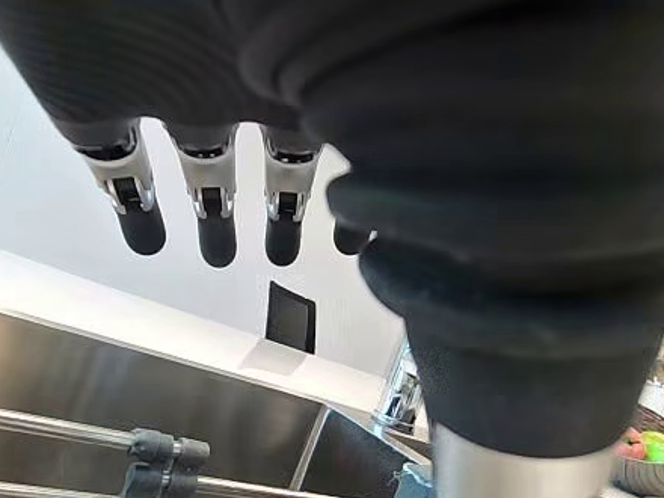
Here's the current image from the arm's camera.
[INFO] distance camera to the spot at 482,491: 7.5 cm.
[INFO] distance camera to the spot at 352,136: 6.3 cm.
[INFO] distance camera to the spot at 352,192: 7.0 cm.
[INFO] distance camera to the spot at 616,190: 5.4 cm.
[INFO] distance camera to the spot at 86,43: 7.0 cm.
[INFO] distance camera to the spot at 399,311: 7.1 cm.
